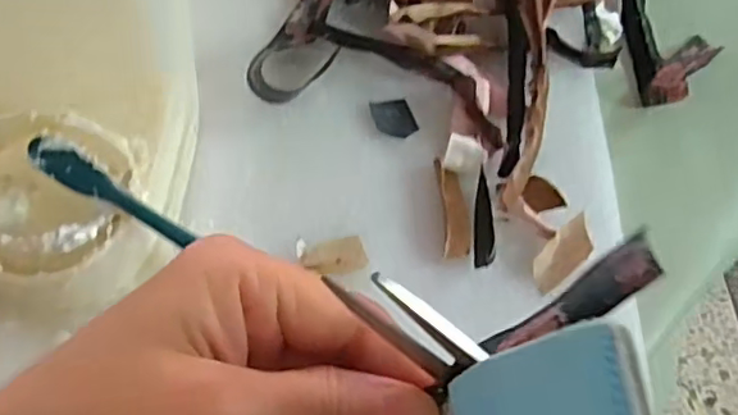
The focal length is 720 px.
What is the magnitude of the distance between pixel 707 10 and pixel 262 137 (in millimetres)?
250

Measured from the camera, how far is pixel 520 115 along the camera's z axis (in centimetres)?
33.5

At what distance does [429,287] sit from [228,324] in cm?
14.8

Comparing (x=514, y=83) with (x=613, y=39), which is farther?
(x=613, y=39)

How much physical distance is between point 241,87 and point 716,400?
3.048ft

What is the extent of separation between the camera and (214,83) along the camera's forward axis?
0.336 metres

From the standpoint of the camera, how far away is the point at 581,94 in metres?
0.354

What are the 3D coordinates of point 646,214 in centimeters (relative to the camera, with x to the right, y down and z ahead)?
(12.9, 0.3, 33.8)

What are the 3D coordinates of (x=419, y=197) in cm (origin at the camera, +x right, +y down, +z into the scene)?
(2.3, -0.4, 32.3)

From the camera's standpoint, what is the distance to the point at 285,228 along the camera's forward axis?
0.316 metres

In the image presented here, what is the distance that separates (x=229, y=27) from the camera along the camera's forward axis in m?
0.350

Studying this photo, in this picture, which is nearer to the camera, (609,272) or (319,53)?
(609,272)

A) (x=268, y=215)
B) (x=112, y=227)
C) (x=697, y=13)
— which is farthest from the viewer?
(x=697, y=13)

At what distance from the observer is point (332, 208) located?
0.321m

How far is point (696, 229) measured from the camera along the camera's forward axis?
1.140 feet

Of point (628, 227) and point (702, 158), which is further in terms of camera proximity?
point (702, 158)

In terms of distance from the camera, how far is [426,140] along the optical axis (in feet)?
1.091

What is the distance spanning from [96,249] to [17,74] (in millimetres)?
73

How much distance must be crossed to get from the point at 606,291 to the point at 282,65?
0.726 ft

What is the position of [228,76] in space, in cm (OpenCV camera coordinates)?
(-6.5, -6.1, 33.8)

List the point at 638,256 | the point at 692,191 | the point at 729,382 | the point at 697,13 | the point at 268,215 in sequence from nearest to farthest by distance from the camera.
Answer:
the point at 638,256 → the point at 268,215 → the point at 692,191 → the point at 697,13 → the point at 729,382

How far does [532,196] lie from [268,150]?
0.396 ft

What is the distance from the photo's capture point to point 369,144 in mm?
333
